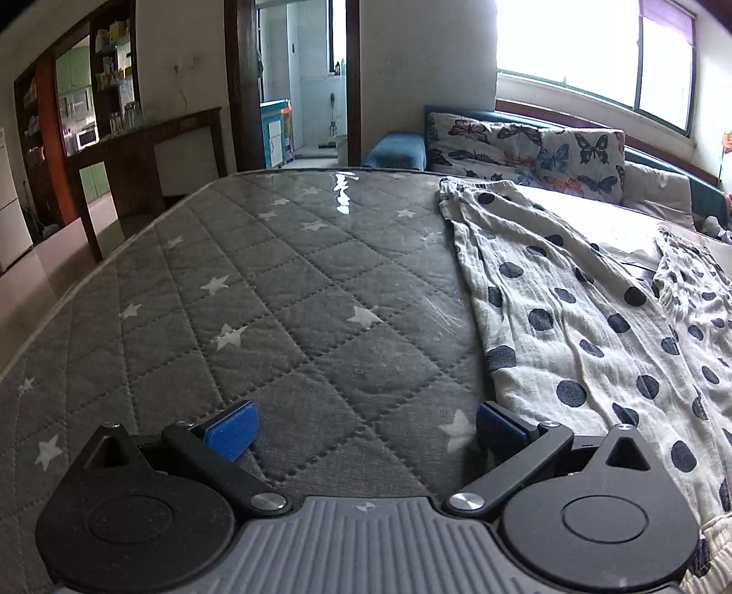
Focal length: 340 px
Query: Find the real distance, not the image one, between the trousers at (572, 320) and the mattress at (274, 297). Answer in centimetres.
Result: approx 21.1 centimetres
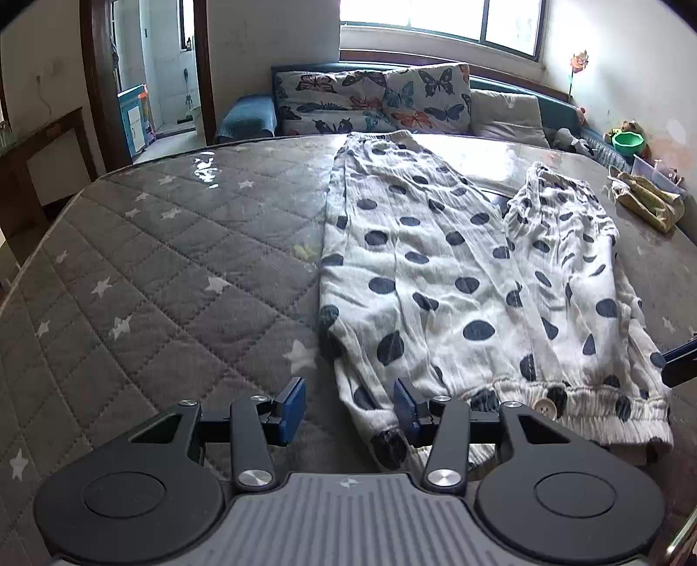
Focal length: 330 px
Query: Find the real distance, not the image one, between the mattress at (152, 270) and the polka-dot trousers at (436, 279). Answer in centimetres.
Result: approx 24.4 centimetres
